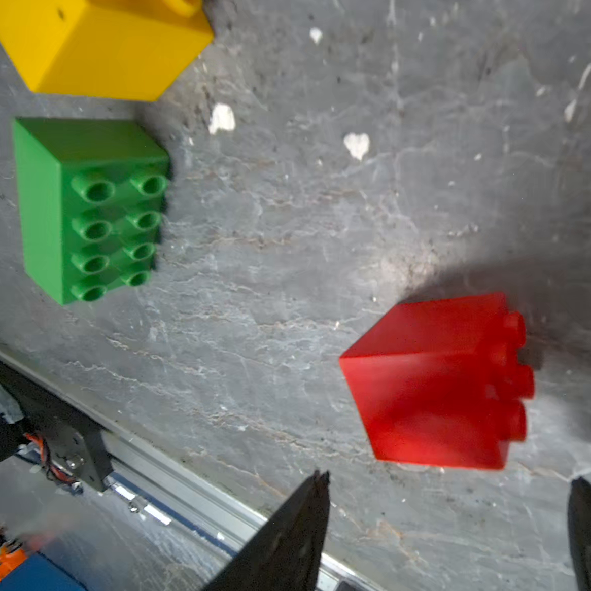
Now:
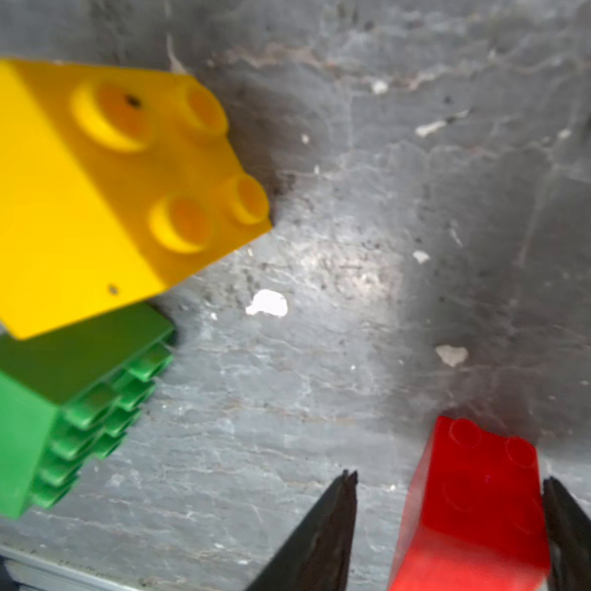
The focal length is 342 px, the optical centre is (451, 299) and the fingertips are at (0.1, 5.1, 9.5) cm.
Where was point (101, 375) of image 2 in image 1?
[99, 159]
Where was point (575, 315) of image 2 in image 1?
[451, 69]
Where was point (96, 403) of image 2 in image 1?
[96, 181]
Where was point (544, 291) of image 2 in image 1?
[418, 46]
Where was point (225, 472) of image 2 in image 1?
[217, 317]
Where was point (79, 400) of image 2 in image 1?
[82, 171]
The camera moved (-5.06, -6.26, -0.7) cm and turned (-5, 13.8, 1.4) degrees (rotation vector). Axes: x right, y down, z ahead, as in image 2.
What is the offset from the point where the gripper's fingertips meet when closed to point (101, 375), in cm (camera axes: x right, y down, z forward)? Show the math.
In image 1: (99, 159)
Lens distortion: small
Without the rotation = (99, 159) rotated by (5, -13.8, -1.4) degrees = (-169, 72)
Disparity in y = 72 - 375 = -303 px
Pixels from centre = 72 - 299 = -227 px
Depth = (focal length * move down - pixels from centre * move ahead) / disparity = (342 * (-6.26) - (-227) * (-0.7)) / (-303) = (-2140.92 - 158.9) / (-303) = -2299.82 / (-303) = 7.6 cm
Right of the camera = (x - centre x) * depth / focal length = (101 - 451) * 7.6 / 342 = -7.8 cm
Down from the camera = (y - centre y) * depth / focal length = (375 - 299) * 7.6 / 342 = 1.7 cm
From the fingertips = (right, down, depth) - fingertips = (-7.8, 1.7, 7.6) - (0.1, 5.1, 9.5) = (-7.9, -3.4, -1.9) cm
If I closed now, would that point be between the fingertips? no
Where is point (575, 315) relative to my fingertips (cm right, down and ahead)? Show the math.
In image 1: (451, 69)
Lens distortion: small
Without the rotation = (451, 69) rotated by (5, -13.8, -1.4) degrees = (357, 15)
Disparity in y = 15 - 315 = -300 px
Pixels from centre = 15 - 299 = -284 px
Depth = (focal length * move down - pixels from centre * move ahead) / disparity = (342 * (-6.26) - (-284) * (-0.7)) / (-300) = (-2140.92 - 198.8) / (-300) = -2339.72 / (-300) = 7.8 cm
Right of the camera = (x - centre x) * depth / focal length = (575 - 451) * 7.8 / 342 = 2.8 cm
Down from the camera = (y - centre y) * depth / focal length = (315 - 299) * 7.8 / 342 = 0.4 cm
From the fingertips = (right, down, depth) - fingertips = (2.8, 0.4, 7.8) - (0.1, 5.1, 9.5) = (2.7, -4.7, -1.7) cm
If I closed now, would that point be between the fingertips? no
